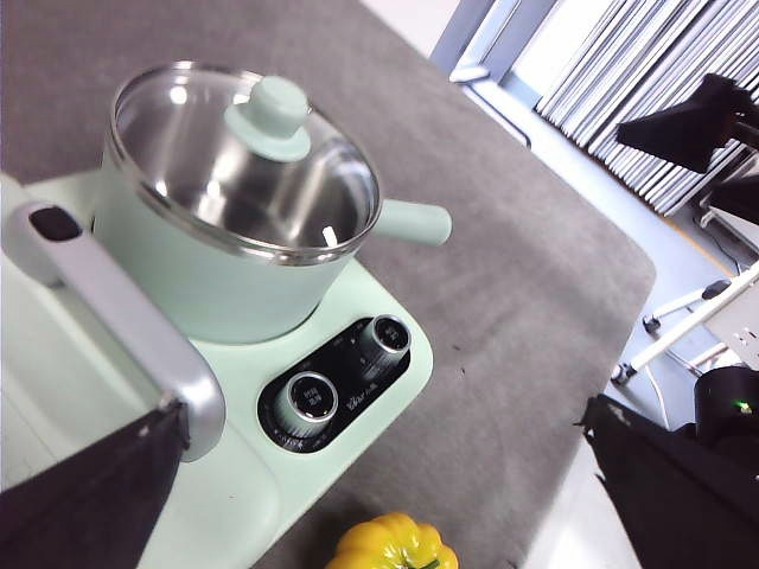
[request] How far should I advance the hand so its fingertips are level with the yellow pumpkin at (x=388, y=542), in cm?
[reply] approx. 13.5 cm
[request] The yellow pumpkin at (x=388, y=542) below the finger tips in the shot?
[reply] yes
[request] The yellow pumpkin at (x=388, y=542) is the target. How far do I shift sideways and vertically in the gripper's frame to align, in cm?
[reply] 0.1 cm left and 17.7 cm down
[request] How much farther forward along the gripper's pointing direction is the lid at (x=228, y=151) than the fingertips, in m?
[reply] approx. 0.202 m
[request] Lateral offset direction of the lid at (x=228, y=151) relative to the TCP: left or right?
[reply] left
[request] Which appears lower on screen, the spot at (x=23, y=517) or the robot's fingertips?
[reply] the spot at (x=23, y=517)
